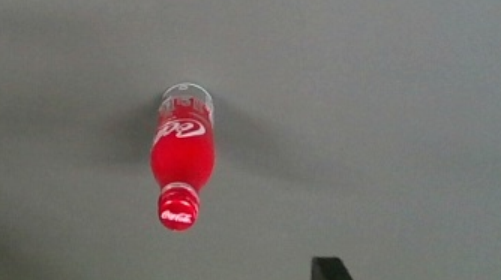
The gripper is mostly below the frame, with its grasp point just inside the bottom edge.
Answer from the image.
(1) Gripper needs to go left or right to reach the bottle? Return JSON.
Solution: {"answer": "right"}
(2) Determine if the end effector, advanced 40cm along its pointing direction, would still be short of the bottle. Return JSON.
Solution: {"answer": false}
